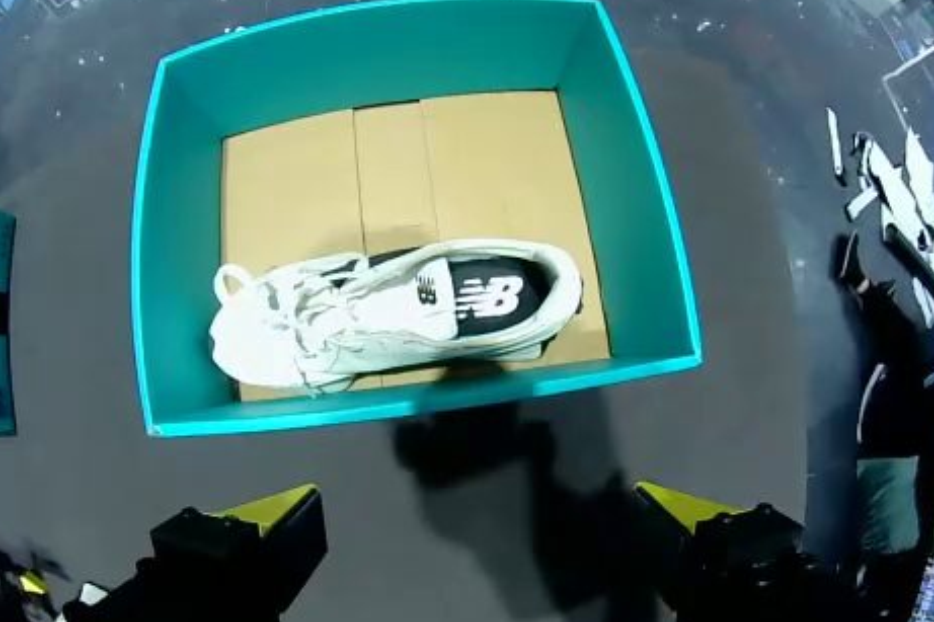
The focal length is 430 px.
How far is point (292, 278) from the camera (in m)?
0.295
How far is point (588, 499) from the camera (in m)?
0.382
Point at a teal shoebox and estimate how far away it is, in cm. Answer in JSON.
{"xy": [375, 53], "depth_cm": 30.1}
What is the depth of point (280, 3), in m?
0.378
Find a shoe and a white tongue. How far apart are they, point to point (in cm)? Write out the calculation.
Shoe: at (321, 323), depth ≈ 27.7 cm
White tongue: at (416, 306), depth ≈ 27.1 cm
Offset in the image plane ≈ 6.7 cm
Depth offset = 27.7 - 27.1 = 0.6 cm
Total distance = √(offset in the image plane² + depth offset²) = √(6.7² + 0.6²) = 6.7 cm
